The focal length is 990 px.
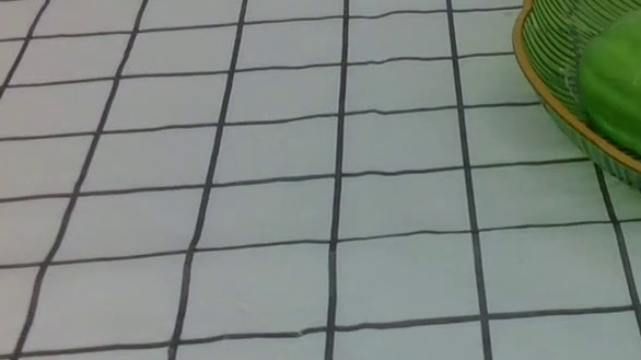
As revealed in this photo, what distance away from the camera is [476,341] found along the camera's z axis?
0.294 meters

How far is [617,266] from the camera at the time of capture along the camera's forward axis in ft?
1.019

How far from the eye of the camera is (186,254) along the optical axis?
0.345 metres

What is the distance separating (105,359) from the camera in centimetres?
31.0

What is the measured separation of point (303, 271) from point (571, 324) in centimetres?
9.1

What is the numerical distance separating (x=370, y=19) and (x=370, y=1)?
1.7 cm

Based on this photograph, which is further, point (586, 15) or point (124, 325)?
point (586, 15)

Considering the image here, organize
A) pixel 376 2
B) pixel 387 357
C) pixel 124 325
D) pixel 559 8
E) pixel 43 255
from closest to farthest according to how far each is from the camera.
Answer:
pixel 387 357 → pixel 124 325 → pixel 43 255 → pixel 559 8 → pixel 376 2

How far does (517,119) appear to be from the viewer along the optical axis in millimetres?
384

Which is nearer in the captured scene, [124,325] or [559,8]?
[124,325]

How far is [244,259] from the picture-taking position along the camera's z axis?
0.339 metres

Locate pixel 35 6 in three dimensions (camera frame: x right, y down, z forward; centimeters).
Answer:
(-13.2, -8.1, 50.4)

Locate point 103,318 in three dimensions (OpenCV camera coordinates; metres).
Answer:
(-0.068, 0.044, 0.325)

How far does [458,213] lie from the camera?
0.342m

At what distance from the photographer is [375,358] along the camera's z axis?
0.965 ft

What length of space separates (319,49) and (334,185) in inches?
3.93

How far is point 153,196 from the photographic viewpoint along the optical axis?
0.373 meters

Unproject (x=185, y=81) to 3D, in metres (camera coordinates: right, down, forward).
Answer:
(-0.056, -0.041, 0.435)

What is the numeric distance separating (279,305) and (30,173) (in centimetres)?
12.8

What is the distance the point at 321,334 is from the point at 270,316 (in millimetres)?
19

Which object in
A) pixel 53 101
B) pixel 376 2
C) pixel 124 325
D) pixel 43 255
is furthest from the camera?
pixel 376 2

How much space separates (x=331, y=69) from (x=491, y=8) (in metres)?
0.084
